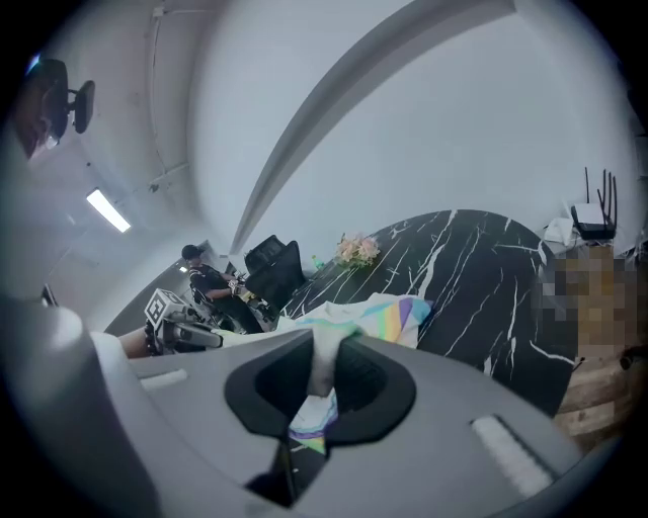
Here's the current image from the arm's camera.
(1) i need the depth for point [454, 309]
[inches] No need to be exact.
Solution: Looks like 8 in.
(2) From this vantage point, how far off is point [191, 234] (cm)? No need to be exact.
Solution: About 297 cm from the camera.
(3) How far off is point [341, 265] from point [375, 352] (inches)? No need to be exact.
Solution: Around 18 in.
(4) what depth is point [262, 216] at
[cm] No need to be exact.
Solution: Looks like 172 cm.
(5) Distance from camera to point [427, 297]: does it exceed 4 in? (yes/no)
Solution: yes
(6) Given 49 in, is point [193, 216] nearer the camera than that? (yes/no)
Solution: no
